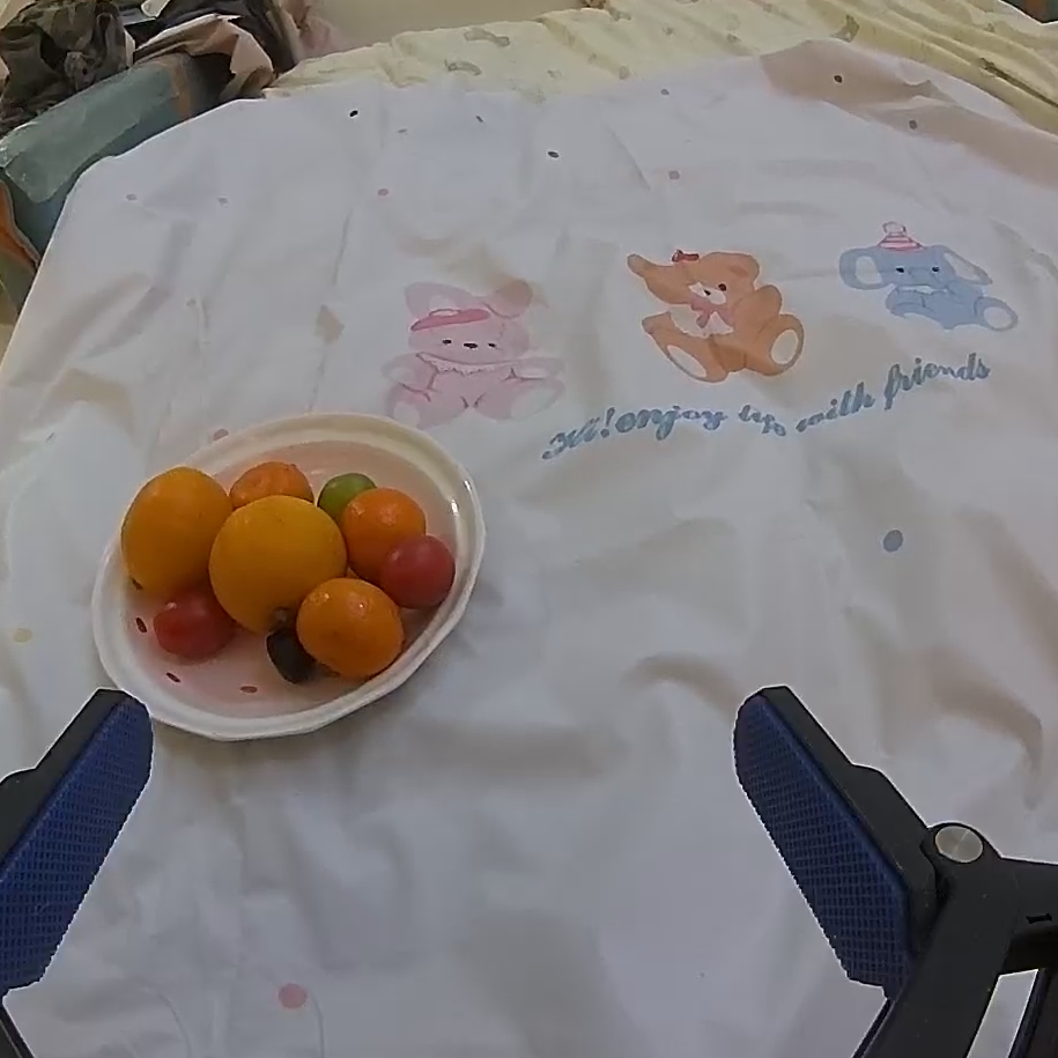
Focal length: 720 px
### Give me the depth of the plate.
Approximately 0.303 m.

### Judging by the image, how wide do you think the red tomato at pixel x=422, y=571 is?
Approximately 0.032 m.

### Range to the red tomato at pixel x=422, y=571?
Approximately 0.298 m.

